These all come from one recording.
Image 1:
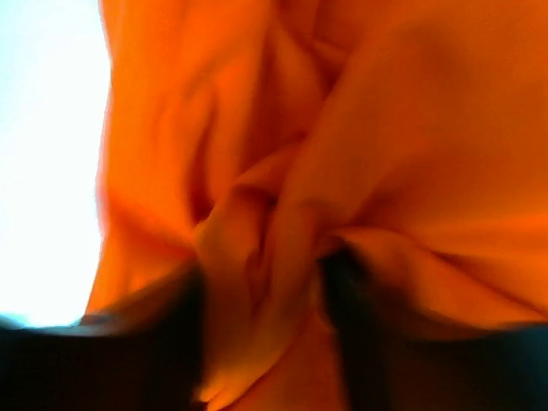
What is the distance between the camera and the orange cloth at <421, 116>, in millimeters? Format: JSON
{"estimate_mm": 116}
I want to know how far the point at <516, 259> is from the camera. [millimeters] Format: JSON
{"estimate_mm": 124}
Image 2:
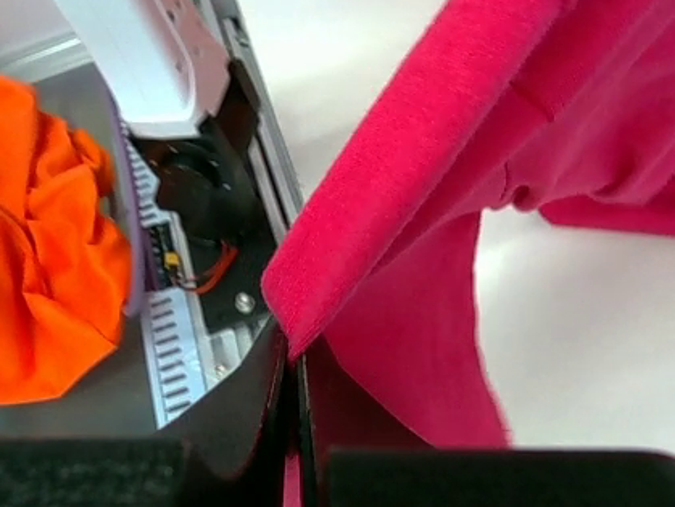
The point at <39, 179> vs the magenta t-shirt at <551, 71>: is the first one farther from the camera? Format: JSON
{"estimate": true}
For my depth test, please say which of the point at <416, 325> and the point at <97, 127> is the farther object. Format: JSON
{"estimate": "point at <97, 127>"}
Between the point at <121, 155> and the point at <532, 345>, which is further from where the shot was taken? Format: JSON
{"estimate": "point at <121, 155>"}
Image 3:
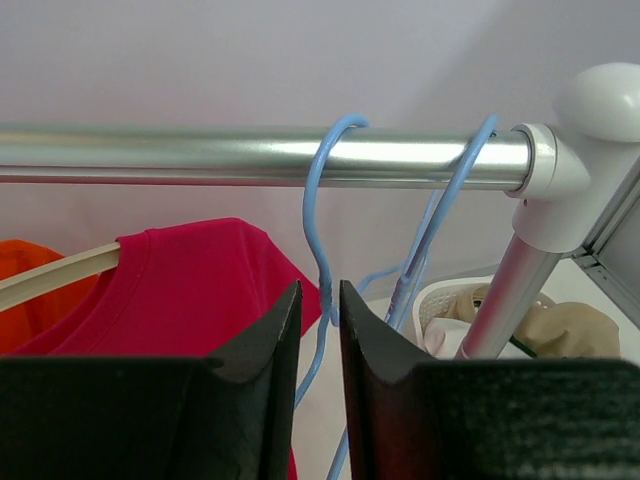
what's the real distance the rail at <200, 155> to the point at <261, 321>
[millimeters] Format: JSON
{"estimate_mm": 58}
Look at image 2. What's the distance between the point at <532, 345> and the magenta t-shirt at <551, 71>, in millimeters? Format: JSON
{"estimate_mm": 317}
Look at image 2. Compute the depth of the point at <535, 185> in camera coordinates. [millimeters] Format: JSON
{"estimate_mm": 198}
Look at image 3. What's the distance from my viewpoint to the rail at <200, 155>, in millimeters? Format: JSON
{"estimate_mm": 124}
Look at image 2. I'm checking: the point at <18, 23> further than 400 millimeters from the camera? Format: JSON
{"estimate": true}
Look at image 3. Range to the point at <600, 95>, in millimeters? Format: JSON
{"estimate_mm": 111}
